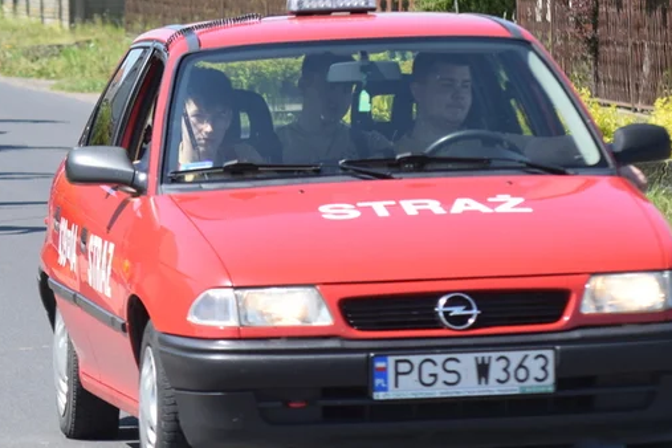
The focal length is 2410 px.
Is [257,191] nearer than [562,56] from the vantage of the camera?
Yes

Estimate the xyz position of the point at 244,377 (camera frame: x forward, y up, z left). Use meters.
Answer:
(6.93, -0.44, 0.26)

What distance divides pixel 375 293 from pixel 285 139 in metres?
1.23

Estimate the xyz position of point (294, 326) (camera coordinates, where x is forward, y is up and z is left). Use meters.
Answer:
(6.93, -0.29, 0.12)

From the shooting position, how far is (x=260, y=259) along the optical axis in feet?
23.1

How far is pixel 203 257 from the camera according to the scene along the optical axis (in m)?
7.10

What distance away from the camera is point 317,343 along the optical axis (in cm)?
692

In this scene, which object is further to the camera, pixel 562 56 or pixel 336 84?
pixel 562 56

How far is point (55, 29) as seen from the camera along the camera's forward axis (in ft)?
153

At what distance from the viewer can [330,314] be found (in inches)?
273

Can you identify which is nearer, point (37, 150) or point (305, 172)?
point (305, 172)

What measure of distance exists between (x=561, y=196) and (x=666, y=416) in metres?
0.80

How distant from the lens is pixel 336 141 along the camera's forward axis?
8023 mm

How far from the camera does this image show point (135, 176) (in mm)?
7881

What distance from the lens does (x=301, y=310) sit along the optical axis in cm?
694

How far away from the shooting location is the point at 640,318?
279 inches

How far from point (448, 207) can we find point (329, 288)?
0.61 meters

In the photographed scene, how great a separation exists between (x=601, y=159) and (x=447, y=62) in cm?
63

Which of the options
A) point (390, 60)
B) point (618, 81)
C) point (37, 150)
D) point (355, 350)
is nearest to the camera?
point (355, 350)

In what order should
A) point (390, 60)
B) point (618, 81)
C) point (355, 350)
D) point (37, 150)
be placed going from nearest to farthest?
point (355, 350) → point (390, 60) → point (37, 150) → point (618, 81)

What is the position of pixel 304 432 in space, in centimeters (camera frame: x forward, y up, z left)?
(701, -60, 9)

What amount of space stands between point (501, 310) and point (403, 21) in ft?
5.88

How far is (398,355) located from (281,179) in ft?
3.63
